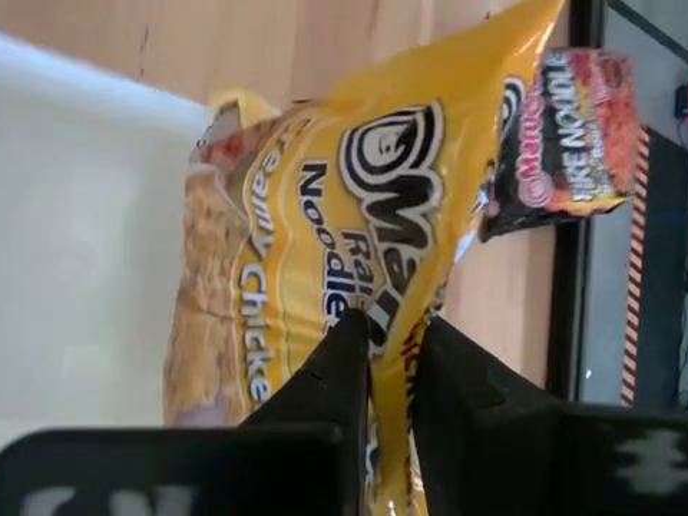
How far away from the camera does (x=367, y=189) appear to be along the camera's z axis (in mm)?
99

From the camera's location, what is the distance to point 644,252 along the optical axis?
2.202m

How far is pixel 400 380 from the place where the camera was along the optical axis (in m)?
0.089

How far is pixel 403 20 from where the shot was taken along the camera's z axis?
0.949ft

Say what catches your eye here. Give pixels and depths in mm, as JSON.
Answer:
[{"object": "yellow noodle packet", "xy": [343, 187], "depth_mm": 104}]

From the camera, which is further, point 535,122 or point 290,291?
point 535,122

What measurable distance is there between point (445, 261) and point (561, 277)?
31.5 cm

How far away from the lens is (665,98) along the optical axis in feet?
7.687

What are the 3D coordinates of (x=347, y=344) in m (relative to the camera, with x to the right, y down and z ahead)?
(0.001, 0.016, 0.086)

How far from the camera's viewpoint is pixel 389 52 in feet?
0.931

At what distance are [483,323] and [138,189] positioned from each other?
0.235 metres

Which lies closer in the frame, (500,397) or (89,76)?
(500,397)

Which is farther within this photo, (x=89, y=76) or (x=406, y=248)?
(x=89, y=76)

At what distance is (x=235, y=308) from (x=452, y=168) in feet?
0.216

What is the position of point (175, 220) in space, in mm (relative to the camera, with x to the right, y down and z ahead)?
(-77, -17, 211)

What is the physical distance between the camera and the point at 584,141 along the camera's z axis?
1.049 feet

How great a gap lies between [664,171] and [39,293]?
108.35 inches

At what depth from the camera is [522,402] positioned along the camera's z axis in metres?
0.065
